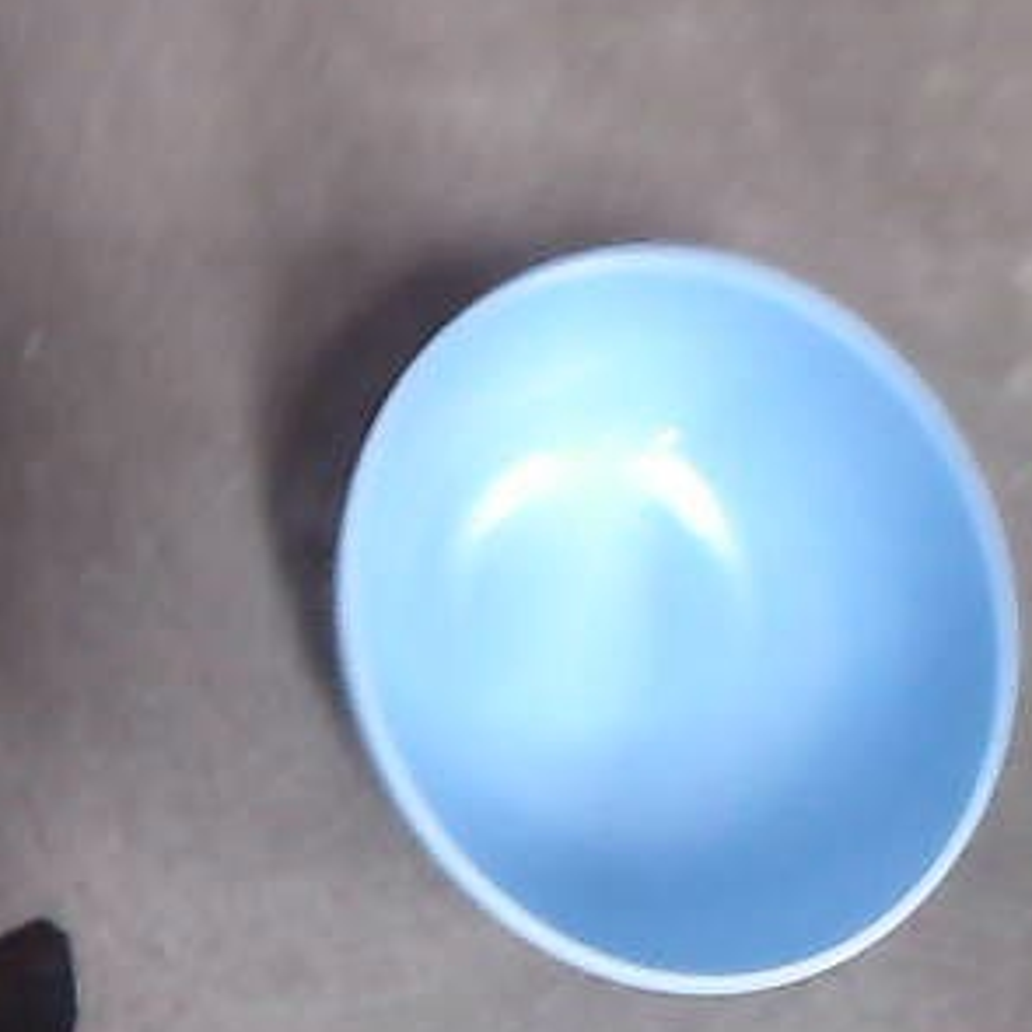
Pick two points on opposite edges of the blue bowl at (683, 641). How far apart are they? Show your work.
Real size ≈ 14.0 cm
Opposite edges: (417, 359), (939, 881)
Size in the image = √((939 - 417)² + (881 - 359)²) = 738 px
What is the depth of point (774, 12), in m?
0.392
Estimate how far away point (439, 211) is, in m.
0.342
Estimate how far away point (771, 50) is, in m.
0.389
